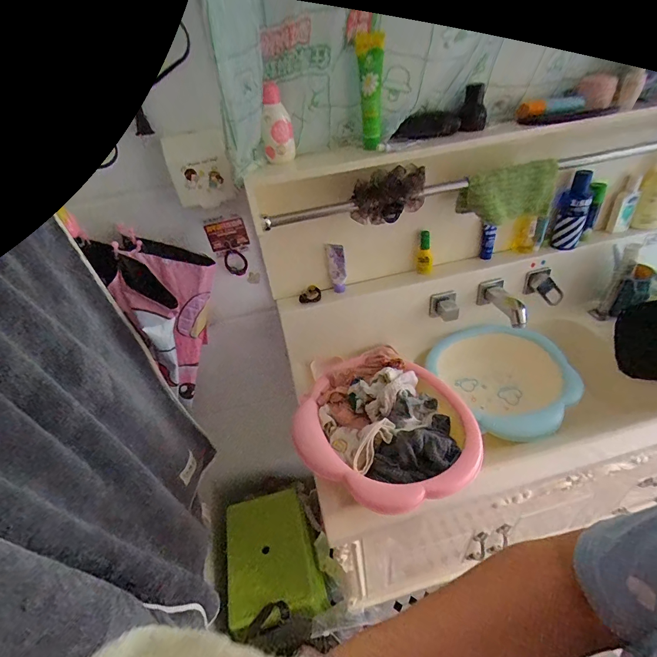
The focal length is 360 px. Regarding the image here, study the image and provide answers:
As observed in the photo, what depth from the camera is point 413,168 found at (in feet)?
1.980

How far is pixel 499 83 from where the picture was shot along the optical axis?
0.551 meters

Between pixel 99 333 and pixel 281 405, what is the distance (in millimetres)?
647

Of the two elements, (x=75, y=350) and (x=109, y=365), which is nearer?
(x=75, y=350)

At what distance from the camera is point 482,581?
10.42 inches

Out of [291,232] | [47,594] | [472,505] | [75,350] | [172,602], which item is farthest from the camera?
[291,232]

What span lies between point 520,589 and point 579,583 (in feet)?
0.127

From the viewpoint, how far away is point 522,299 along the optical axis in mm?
868

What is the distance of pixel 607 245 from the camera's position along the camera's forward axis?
834mm

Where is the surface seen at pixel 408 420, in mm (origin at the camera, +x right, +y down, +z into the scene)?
(130, 150, 585)

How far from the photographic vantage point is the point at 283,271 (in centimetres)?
75.9

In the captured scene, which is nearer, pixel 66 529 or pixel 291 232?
pixel 66 529

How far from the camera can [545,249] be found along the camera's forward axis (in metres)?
0.838

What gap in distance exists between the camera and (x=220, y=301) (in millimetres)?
804

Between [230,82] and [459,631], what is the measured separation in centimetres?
60.3

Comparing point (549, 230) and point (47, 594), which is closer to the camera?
point (47, 594)

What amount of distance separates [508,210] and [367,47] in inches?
15.95

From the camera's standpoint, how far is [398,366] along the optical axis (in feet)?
2.134

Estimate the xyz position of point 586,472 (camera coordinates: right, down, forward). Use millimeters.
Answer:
(492, 275, 682)

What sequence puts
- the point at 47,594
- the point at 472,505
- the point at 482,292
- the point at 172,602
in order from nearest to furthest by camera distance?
the point at 47,594 < the point at 172,602 < the point at 472,505 < the point at 482,292

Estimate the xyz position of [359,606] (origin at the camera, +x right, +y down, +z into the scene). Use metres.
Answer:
(0.075, 0.662, 0.851)

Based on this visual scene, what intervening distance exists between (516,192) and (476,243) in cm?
14.3

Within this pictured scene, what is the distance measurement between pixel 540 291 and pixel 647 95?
0.398 meters
